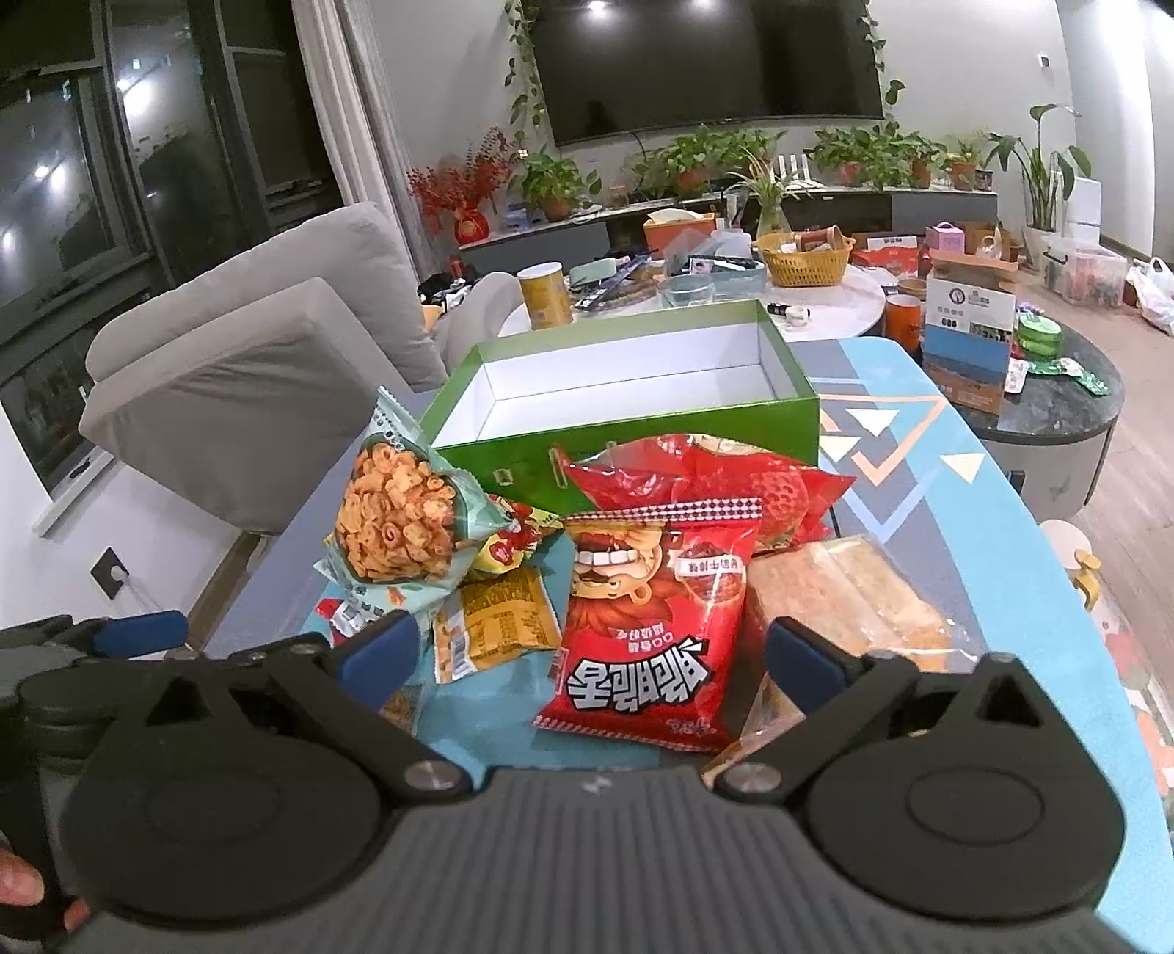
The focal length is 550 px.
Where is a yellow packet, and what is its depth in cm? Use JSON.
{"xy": [486, 624], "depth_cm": 28.8}
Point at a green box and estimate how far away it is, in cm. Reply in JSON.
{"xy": [593, 385], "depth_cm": 53.6}
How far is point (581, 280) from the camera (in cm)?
110.1
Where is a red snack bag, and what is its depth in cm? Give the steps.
Location: (658, 577)
Edge pixels: (630, 739), (663, 506)
Size in the image = √((663 - 630)² + (739 - 506)²) = 235 px
True size ≈ 10.6 cm
Distance from the camera = focal length · true size / size in the image = 550 · 10.6 / 235 = 24.8 cm
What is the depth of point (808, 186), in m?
2.102
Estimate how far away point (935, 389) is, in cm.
40.7
